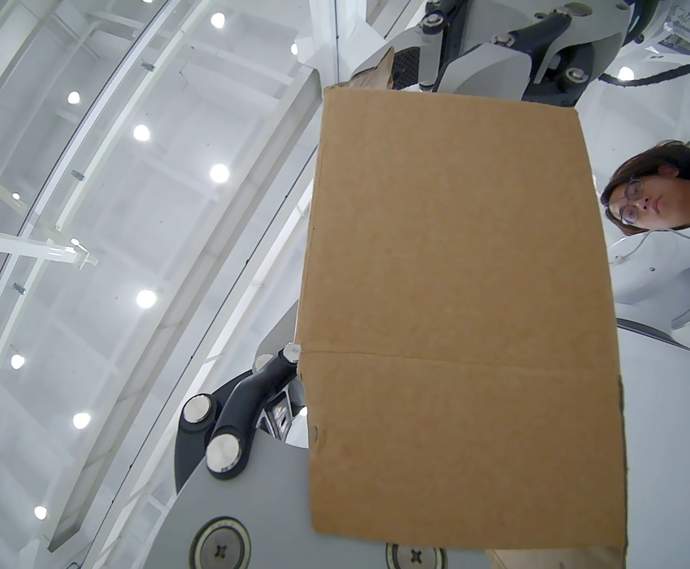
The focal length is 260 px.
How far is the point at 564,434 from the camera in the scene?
5.2 centimetres

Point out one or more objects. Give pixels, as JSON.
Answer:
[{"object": "flat carton panel", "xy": [457, 269]}]

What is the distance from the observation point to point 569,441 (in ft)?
0.17
